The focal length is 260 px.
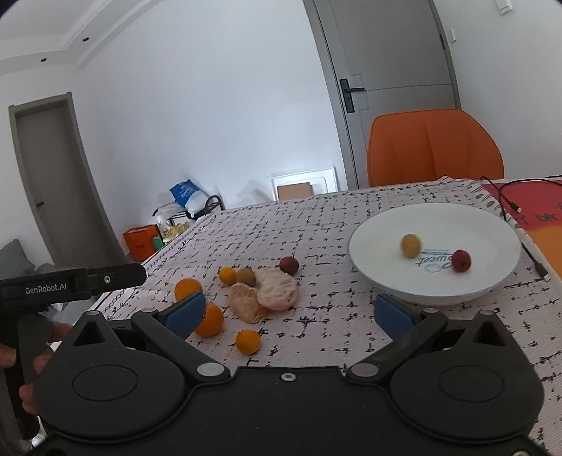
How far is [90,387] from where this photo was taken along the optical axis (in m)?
0.039

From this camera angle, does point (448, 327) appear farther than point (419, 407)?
Yes

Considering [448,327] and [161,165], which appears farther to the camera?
[161,165]

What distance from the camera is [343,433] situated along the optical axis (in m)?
0.037

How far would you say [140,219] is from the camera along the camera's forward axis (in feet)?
7.878

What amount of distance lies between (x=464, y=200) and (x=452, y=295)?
0.999 feet

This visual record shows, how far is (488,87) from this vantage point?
2.910 feet

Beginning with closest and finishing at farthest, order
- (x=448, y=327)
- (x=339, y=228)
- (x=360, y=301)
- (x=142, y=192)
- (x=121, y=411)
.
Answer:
(x=121, y=411)
(x=448, y=327)
(x=360, y=301)
(x=339, y=228)
(x=142, y=192)

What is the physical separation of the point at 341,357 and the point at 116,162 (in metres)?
2.754

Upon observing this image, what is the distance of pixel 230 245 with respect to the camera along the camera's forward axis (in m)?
0.467

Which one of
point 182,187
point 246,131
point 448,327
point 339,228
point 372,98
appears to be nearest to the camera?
point 448,327

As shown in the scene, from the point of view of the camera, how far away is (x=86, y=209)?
6.962ft

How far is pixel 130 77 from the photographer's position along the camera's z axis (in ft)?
5.679

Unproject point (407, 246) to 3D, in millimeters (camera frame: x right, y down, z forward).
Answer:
(142, 17, 291)

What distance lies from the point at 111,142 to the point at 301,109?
6.220 ft

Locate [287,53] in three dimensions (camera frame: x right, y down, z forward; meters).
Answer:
(-0.006, -1.205, 1.471)

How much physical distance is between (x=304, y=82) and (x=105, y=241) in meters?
2.496

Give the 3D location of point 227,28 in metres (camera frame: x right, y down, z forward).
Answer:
(-0.443, -1.480, 1.444)

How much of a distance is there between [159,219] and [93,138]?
1.306 m

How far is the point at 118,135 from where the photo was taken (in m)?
2.016

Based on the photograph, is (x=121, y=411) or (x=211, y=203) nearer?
(x=121, y=411)

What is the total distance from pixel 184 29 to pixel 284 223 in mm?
2028

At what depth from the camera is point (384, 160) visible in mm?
717
